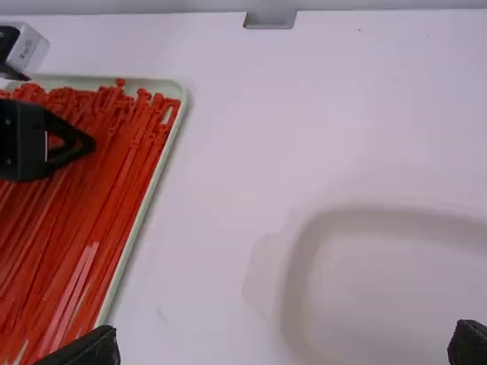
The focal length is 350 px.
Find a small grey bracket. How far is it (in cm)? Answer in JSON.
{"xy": [258, 19], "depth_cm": 43.3}
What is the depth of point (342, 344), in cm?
26.7
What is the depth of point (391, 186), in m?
0.314
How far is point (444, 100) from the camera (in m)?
0.340
